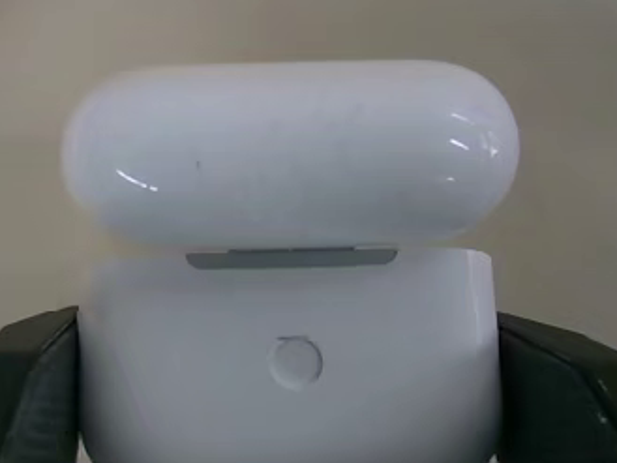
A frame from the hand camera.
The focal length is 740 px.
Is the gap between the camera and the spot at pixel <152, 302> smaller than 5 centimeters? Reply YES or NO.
NO
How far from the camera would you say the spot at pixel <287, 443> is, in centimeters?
8.2 centimeters
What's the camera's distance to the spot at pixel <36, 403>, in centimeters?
7.2 centimeters
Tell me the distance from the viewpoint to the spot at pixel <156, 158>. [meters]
0.075 meters
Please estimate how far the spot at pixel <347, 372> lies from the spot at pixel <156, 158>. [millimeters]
31 millimeters
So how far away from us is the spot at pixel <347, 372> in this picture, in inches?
3.3 inches
